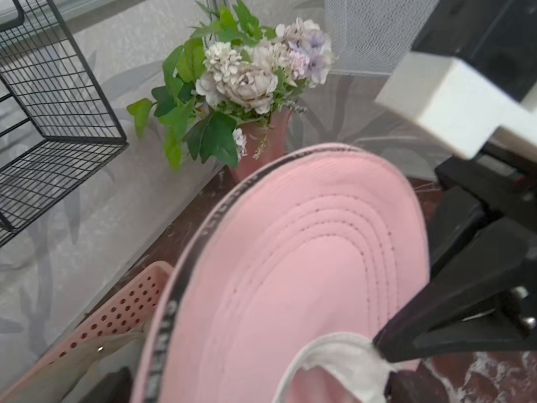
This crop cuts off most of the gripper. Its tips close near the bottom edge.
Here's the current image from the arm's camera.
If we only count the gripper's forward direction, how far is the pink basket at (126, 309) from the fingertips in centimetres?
30.1
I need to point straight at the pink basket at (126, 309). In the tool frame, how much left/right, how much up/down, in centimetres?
left 19.0; down 26.2
